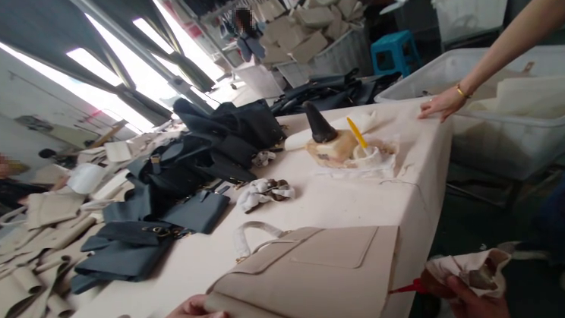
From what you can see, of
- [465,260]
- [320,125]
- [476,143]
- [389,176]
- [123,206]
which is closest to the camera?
[465,260]

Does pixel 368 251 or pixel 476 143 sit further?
pixel 476 143

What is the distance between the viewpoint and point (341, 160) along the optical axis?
0.679m

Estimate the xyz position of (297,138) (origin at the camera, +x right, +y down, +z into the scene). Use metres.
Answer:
(0.061, -0.093, 0.918)

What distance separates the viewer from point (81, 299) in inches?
30.96

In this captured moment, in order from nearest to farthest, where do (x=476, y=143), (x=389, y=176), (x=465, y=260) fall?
(x=465, y=260) → (x=389, y=176) → (x=476, y=143)

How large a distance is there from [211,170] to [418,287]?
2.353ft

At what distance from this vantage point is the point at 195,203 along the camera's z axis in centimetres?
90.1

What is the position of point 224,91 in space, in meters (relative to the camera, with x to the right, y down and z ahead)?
(-1.390, -2.184, 7.070)

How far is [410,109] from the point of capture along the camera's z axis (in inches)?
33.79

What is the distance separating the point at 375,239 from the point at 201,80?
27.355 ft

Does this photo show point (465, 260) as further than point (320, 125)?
No

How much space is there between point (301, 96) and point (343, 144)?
850 mm

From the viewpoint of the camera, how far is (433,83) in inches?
47.07

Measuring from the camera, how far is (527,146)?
68.7 cm

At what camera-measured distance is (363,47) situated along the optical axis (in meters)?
3.188

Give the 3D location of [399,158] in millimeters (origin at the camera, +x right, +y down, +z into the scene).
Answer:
(313, -4, 621)

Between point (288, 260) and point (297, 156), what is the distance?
61.1 centimetres

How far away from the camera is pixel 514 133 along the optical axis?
68.8cm

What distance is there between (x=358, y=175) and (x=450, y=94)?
354 millimetres

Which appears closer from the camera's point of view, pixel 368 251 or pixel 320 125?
pixel 368 251

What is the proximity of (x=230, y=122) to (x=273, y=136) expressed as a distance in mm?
185

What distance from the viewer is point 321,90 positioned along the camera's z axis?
139.7cm
